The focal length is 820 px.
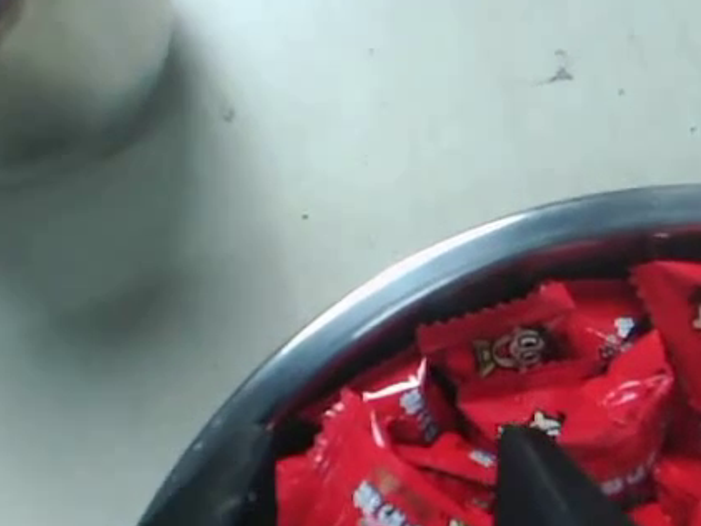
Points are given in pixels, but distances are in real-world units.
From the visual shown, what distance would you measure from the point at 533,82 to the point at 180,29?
0.273ft

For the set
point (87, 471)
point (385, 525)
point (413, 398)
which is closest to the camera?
point (385, 525)

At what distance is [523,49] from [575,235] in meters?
0.061

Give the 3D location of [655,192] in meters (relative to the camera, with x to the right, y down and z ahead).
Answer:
(0.057, -0.013, 0.152)

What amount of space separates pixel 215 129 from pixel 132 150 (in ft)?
0.063

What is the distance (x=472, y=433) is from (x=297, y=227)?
0.203 ft

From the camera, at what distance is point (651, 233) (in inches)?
5.97

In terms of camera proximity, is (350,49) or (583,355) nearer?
(583,355)

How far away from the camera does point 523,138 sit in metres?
0.190

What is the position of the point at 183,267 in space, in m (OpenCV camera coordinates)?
(-0.037, 0.001, 0.188)

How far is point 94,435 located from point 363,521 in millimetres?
75

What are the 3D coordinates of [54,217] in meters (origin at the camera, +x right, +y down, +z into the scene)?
(-0.066, -0.010, 0.189)

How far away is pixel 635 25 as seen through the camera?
19.2cm

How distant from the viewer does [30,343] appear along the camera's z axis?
0.186 metres

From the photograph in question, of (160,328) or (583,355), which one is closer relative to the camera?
(583,355)

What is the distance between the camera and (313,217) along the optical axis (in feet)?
0.618

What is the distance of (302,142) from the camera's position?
0.624 feet

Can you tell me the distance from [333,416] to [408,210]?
6.1 cm

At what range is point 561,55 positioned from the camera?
192 millimetres

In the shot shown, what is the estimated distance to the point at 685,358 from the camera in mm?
155

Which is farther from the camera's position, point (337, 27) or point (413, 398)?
point (337, 27)

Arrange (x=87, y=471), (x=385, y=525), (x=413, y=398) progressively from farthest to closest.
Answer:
(x=87, y=471), (x=413, y=398), (x=385, y=525)

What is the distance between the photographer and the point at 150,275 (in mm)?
187
